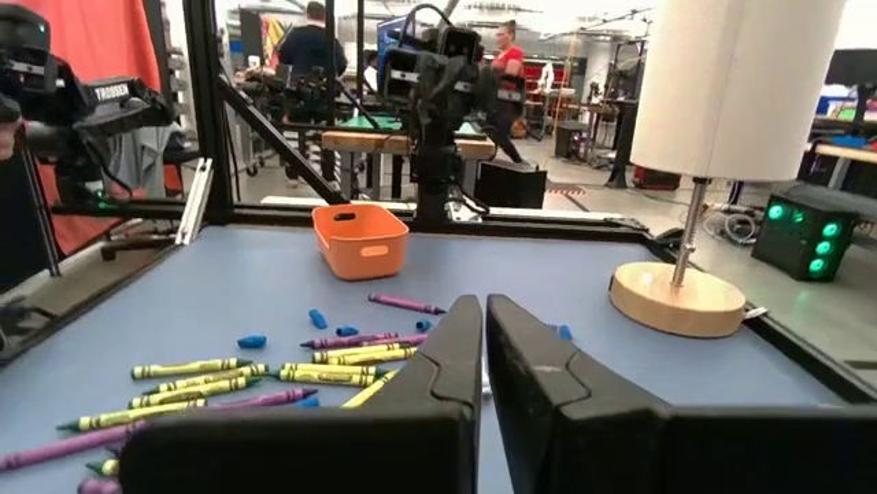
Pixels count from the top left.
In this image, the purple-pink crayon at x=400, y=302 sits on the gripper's left.
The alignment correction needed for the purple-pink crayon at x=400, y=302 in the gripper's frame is 56 mm left and 181 mm down.
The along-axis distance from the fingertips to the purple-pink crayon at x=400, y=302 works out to 353 mm.
